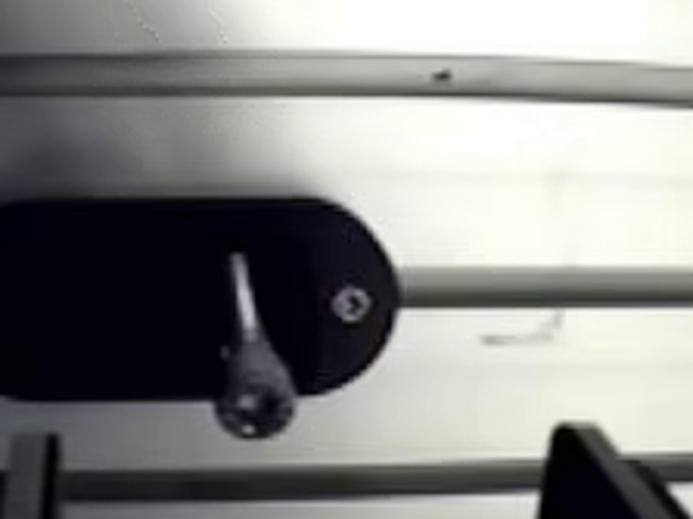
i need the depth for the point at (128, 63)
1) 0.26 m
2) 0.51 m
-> 1
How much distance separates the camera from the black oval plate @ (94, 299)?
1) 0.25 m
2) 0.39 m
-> 1
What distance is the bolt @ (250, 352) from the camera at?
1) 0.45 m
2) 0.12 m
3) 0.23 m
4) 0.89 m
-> 3
